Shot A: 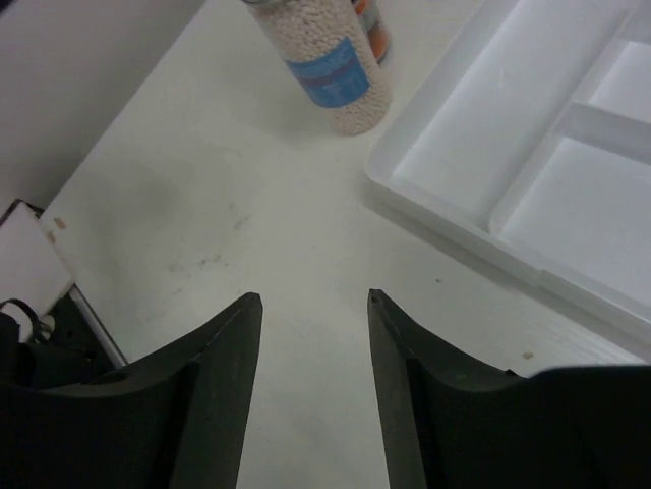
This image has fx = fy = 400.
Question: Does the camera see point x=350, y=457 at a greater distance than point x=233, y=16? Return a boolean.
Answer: false

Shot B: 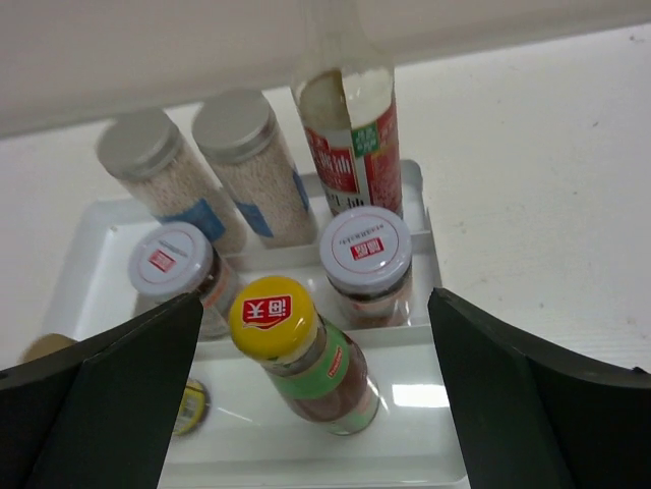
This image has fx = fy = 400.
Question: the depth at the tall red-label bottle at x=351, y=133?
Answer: 24.2cm

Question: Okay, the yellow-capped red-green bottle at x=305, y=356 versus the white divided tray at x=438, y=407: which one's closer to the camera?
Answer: the yellow-capped red-green bottle

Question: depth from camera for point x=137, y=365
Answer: 9.9cm

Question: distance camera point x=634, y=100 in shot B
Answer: 39.9cm

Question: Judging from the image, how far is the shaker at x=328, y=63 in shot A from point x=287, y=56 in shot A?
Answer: 2.8cm

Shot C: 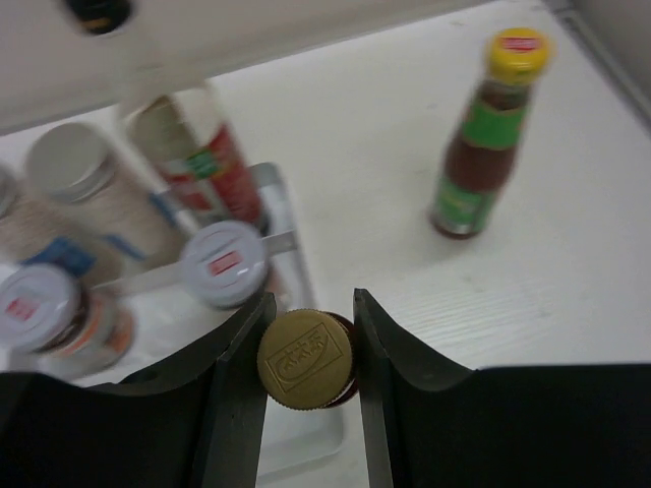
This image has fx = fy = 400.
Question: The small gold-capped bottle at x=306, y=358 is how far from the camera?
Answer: 10.3cm

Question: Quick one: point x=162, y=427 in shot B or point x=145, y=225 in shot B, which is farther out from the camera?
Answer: point x=145, y=225 in shot B

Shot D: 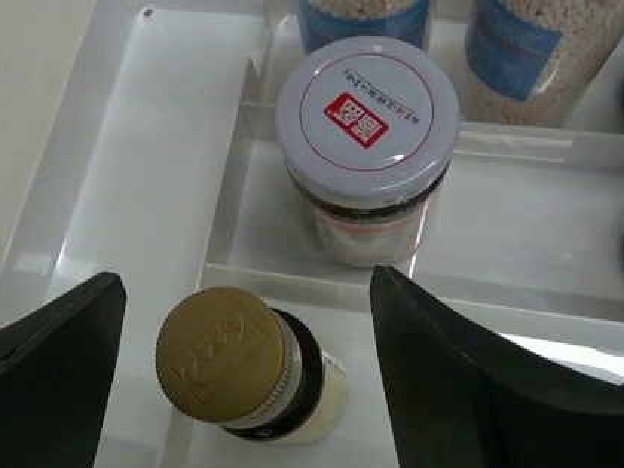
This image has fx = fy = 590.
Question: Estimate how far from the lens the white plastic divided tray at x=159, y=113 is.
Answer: 31.6cm

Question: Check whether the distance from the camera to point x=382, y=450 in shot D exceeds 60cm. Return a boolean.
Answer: false

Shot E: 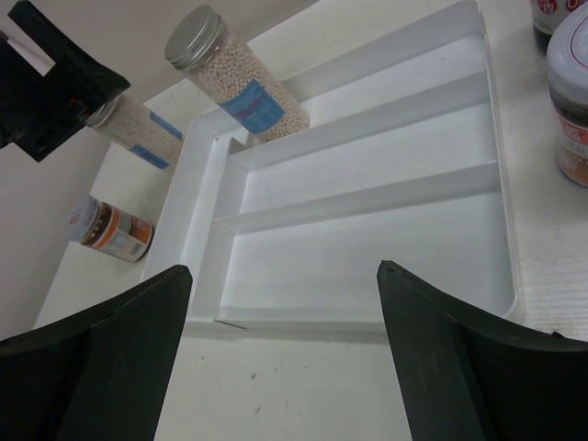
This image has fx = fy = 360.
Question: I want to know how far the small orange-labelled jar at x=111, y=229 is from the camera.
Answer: 45.3cm

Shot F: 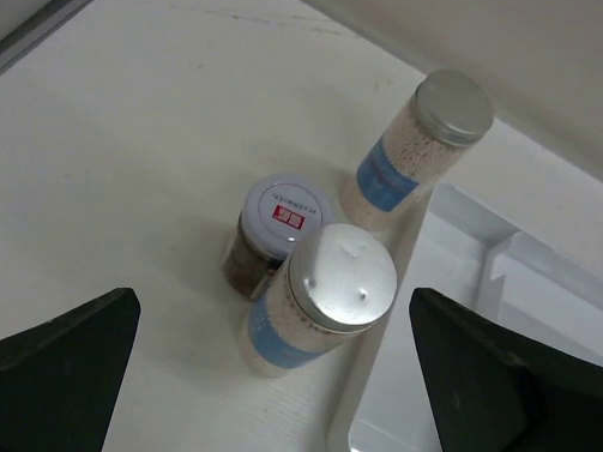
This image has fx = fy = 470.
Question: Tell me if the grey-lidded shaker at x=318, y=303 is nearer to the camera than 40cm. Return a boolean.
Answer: true

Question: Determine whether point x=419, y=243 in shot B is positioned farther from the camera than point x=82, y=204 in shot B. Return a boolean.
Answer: false

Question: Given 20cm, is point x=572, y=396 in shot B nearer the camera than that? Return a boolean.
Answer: true

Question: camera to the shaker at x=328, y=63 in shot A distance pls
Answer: 27.0cm

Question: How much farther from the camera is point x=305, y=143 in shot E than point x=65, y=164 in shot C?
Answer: 10.2cm

